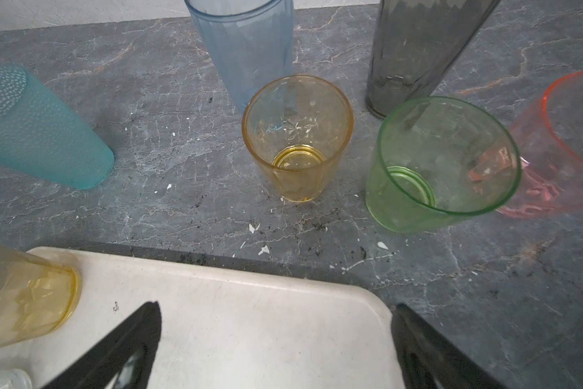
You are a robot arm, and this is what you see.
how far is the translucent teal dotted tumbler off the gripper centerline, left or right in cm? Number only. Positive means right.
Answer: -21.6
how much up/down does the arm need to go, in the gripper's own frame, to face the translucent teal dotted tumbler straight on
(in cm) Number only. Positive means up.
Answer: 3.9
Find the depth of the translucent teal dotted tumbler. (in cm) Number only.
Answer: 19.2
